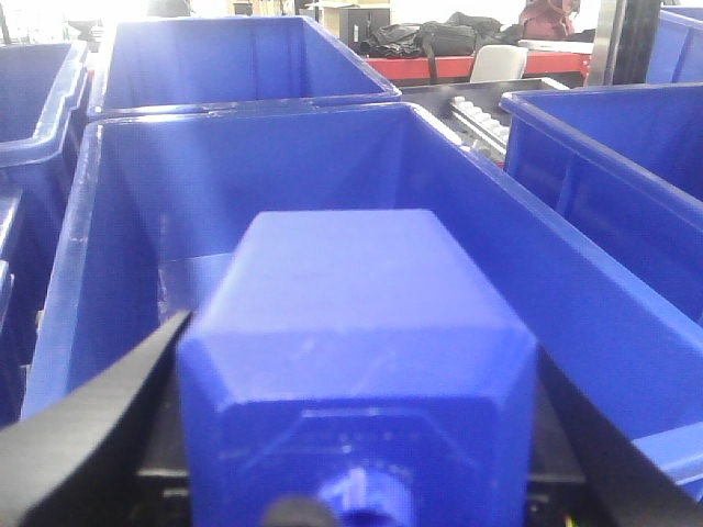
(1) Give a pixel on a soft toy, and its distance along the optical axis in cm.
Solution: I can't find the soft toy in this picture.
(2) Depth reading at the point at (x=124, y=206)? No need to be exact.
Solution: ~52 cm
